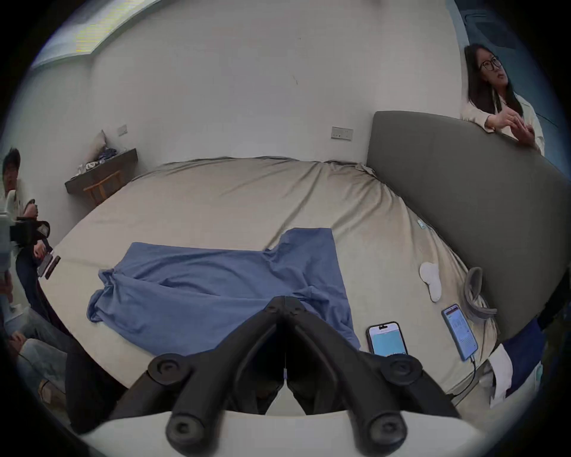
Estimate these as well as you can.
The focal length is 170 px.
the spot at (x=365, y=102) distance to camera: 999 mm
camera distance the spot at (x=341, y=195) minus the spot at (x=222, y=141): -462 mm
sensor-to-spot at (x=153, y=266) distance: 366 mm
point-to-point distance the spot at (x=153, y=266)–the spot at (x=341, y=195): 795 mm
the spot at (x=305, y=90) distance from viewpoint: 989 mm
